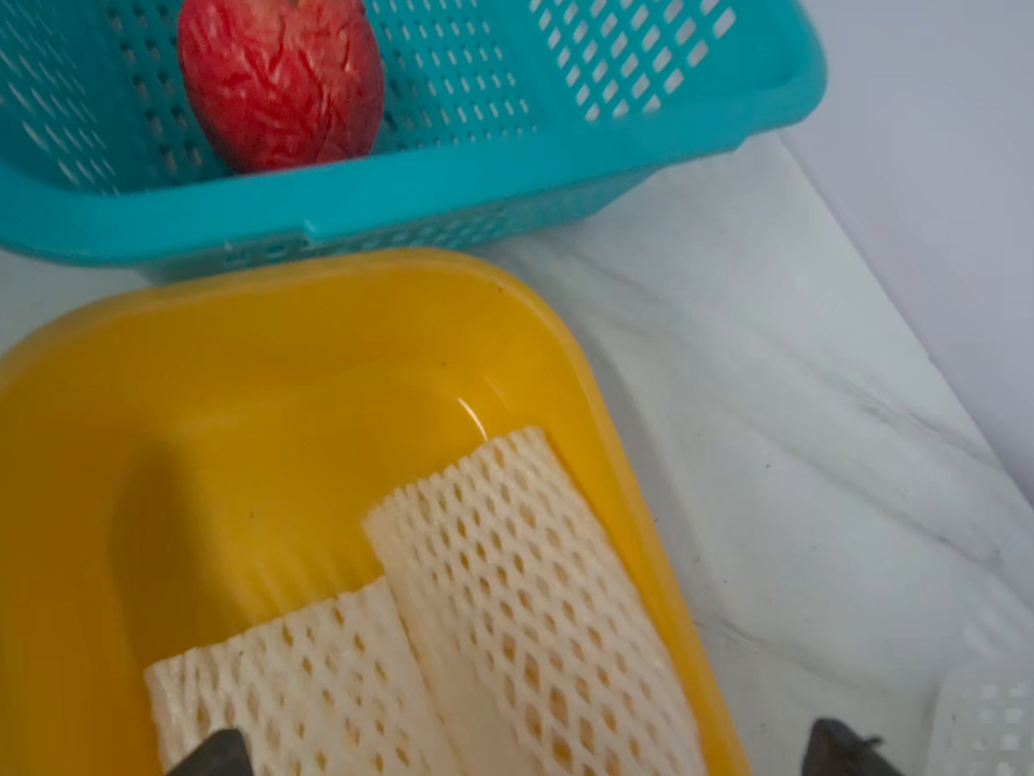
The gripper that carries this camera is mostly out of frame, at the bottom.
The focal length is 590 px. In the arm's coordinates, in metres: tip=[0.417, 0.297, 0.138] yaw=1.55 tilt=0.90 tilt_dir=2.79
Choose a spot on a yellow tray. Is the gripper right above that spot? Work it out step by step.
Yellow tray: pixel (161, 465)
Where the gripper would land: (423, 719)
Error right in the picture ~ -0.080 m
Error up in the picture ~ 0.068 m
Picture right, in the arm's axes = (cos(yaw), sin(yaw)) = (cos(1.55), sin(1.55)) = (0.021, 1.000)
Picture up, in the arm's axes = (-sin(yaw), cos(yaw)) = (-1.000, 0.021)
Move = error right * picture right + error up * picture up = -0.080 * (0.021, 1.000) + 0.068 * (-1.000, 0.021) = (-0.070, -0.079) m
Target = tip + move = (0.417, 0.297) + (-0.070, -0.079) = (0.347, 0.218) m
Length of the move = sqrt((-0.070)**2 + (-0.079)**2) = 0.106 m
Lined up (within 0.02 m)? 0.106 >= 0.02, so no
